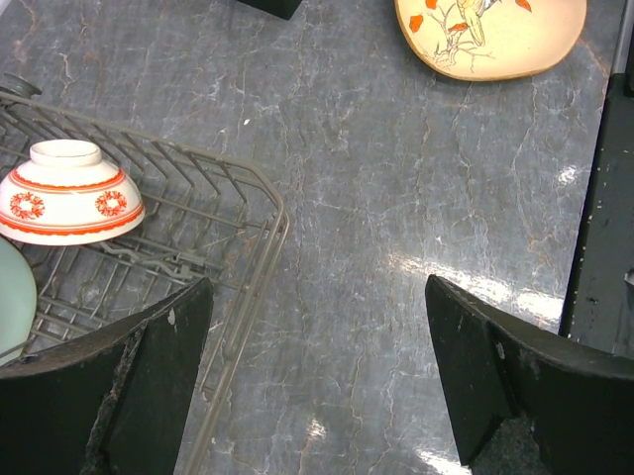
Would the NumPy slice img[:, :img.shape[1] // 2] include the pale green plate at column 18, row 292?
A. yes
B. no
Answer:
A
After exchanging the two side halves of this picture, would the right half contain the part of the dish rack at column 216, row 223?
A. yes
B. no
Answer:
A
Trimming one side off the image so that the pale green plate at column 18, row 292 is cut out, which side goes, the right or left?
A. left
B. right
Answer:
A
